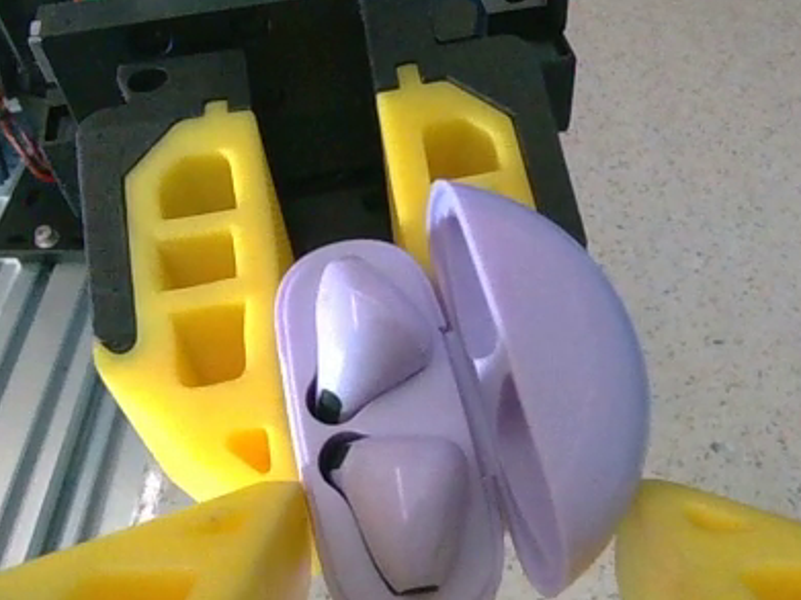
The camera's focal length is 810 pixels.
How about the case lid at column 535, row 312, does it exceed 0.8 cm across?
Yes
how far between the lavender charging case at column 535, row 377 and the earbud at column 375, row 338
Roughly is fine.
2 cm
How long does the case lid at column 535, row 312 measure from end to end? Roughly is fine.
4 cm
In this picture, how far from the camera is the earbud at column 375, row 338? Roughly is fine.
9 cm
